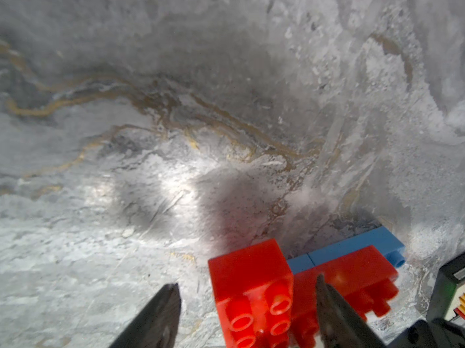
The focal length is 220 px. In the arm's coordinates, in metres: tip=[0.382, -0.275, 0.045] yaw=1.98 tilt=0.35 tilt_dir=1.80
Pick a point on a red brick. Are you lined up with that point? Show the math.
Red brick: at (251, 294)
Where the gripper would land: (248, 297)
Offset right in the image ≈ 0.001 m
Offset up in the image ≈ 0.003 m
Image right, in the arm's axes = (cos(yaw), sin(yaw)) = (cos(1.98), sin(1.98)) = (-0.398, 0.917)
Image up, in the arm's axes = (-sin(yaw), cos(yaw)) = (-0.917, -0.398)
Move = offset right × image right + offset up × image up = 0.001 × (-0.398, 0.917) + 0.003 × (-0.917, -0.398) = (-0.003, 0.000) m
Goal = tip + move = (0.382, -0.275) + (-0.003, 0.000) = (0.379, -0.275) m
Length of the move = √((-0.003)² + 0.000²) = 0.003 m
Lined up (within 0.02 m)? 0.003 < 0.02, so yes
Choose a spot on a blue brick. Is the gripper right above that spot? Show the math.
Blue brick: at (365, 240)
Where the gripper would land: (248, 297)
Offset right in the image ≈ 0.091 m
Offset up in the image ≈ -0.021 m, after correcting for the viewing angle (in raw pixels, the point is above the landing spot)
Image right, in the arm's axes = (cos(yaw), sin(yaw)) = (cos(1.98), sin(1.98)) = (-0.398, 0.917)
Image up, in the arm's axes = (-sin(yaw), cos(yaw)) = (-0.917, -0.398)
Move = offset right × image right + offset up × image up = 0.091 × (-0.398, 0.917) + (-0.021) × (-0.917, -0.398) = (-0.017, 0.092) m
Goal = tip + move = (0.382, -0.275) + (-0.017, 0.092) = (0.365, -0.183) m
Length of the move = √((-0.017)² + 0.092²) = 0.094 m
Lined up (within 0.02 m)? 0.094 ≥ 0.02, so no
